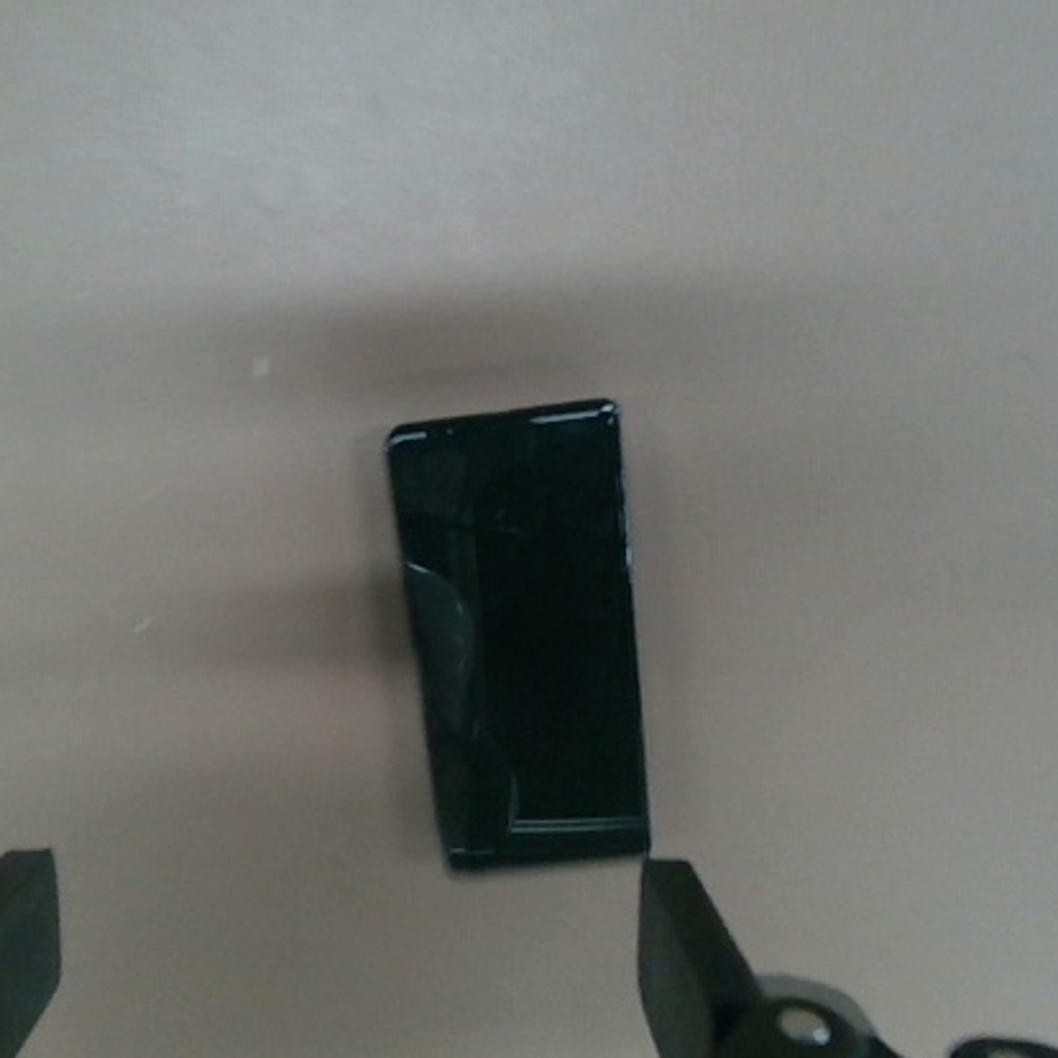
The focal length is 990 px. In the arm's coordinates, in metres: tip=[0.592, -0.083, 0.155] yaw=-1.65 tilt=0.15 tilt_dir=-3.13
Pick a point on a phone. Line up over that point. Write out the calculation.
Phone: at (522, 632)
Spot straight below the gripper: (377, 576)
Gap right in the picture ≈ 0.046 m
Gap up in the picture ≈ -0.016 m
Picture right, in the arm's axes = (cos(yaw), sin(yaw)) = (cos(-1.65), sin(-1.65)) = (-0.079, -0.997)
Picture up, in the arm's axes = (-sin(yaw), cos(yaw)) = (0.997, -0.079)
Move = gap right × picture right + gap up × picture up = 0.046 × (-0.079, -0.997) + (-0.016) × (0.997, -0.079) = (-0.020, -0.045) m
Goal = tip + move = (0.592, -0.083) + (-0.020, -0.045) = (0.572, -0.128) m
Length of the move = √((-0.020)² + (-0.045)²) = 0.049 m
Already lined up (within 0.02 m)? 0.049 ≥ 0.02, so no
